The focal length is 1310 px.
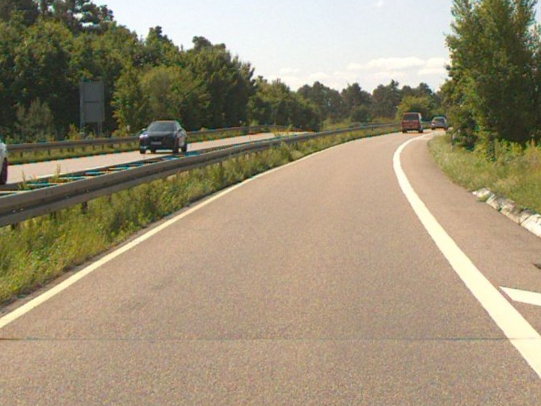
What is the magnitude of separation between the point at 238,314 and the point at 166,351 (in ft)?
5.97

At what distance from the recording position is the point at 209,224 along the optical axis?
20264 mm

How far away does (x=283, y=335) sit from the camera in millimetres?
9818

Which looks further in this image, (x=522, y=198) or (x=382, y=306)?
(x=522, y=198)

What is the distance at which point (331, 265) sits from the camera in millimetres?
14343

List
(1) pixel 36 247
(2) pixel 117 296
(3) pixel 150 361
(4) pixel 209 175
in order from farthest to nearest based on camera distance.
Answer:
(4) pixel 209 175 > (1) pixel 36 247 > (2) pixel 117 296 > (3) pixel 150 361

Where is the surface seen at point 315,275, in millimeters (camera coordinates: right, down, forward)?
(465, 707, 13456)

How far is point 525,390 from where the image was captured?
25.1 feet

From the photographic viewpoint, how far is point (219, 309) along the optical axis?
11239 mm

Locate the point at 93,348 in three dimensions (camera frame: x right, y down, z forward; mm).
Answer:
(-1242, 973, 9439)

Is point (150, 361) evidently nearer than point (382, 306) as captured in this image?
Yes

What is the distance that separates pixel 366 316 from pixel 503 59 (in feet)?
111

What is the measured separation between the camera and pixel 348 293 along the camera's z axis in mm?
12115

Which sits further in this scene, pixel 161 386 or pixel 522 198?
pixel 522 198

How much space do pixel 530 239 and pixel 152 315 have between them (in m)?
7.38

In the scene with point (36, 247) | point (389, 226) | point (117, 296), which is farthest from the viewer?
point (389, 226)

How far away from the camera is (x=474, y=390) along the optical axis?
7.68 meters

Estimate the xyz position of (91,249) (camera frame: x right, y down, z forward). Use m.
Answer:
(-2.05, 0.50, 15.27)

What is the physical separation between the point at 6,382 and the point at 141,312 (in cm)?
308

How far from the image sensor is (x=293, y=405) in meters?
7.28

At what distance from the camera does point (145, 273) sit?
14.0 metres

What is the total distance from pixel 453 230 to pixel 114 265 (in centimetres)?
572

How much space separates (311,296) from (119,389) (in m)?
4.26
